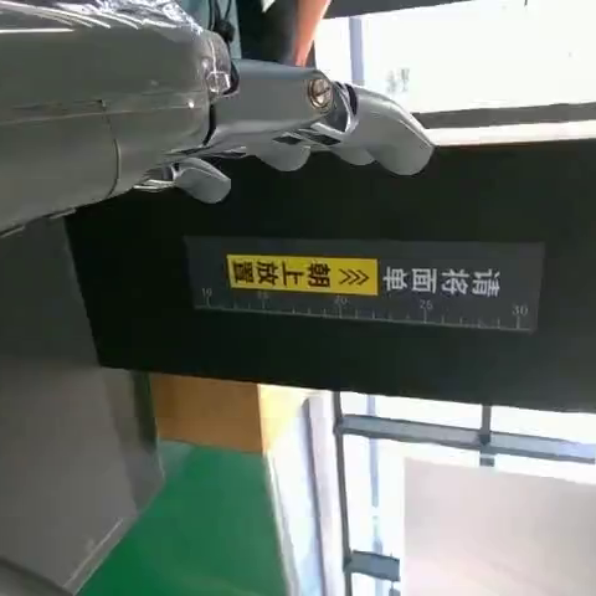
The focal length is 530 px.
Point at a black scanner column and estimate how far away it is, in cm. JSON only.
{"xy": [534, 284], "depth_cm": 23.6}
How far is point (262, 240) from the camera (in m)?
0.277
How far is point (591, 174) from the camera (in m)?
0.214
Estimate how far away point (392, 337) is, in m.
0.270
